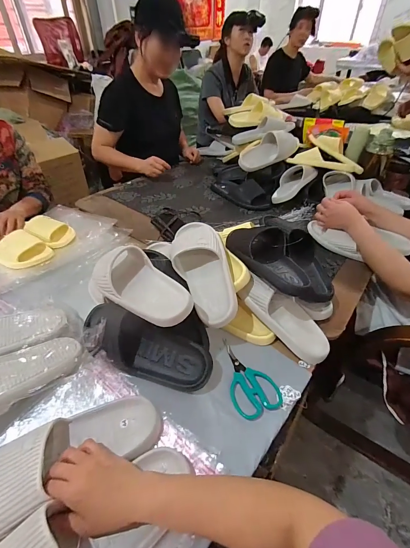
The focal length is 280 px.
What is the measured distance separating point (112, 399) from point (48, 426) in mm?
104

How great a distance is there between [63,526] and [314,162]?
1214 millimetres

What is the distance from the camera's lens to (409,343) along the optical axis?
0.745 meters

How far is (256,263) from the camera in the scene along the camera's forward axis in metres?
0.580

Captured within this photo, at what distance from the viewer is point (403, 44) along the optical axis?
111.0 centimetres

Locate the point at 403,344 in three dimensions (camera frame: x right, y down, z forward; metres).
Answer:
(0.550, 0.195, 0.762)

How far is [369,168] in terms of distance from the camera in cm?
119.3

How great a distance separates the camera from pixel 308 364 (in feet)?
1.774

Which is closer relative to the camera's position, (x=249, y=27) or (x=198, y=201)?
(x=198, y=201)

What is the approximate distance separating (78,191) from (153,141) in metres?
1.044

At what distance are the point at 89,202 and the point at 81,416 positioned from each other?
837mm

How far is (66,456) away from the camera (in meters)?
0.370

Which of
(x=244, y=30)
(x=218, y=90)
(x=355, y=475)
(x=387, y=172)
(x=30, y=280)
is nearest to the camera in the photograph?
(x=30, y=280)

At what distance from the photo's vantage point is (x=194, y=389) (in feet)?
1.582

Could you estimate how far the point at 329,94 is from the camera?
6.256 ft

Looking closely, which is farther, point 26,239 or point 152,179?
point 152,179

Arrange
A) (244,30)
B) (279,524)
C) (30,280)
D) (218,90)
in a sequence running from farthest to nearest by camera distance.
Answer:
(218,90), (244,30), (30,280), (279,524)

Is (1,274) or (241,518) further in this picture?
(1,274)

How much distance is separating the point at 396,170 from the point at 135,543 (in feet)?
4.924

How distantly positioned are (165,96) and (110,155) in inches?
17.28

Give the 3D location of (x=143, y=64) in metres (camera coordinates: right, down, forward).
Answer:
(-0.256, -0.876, 1.157)

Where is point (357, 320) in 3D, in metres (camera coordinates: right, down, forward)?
(0.483, 0.146, 0.871)

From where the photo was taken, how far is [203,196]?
45.18 inches
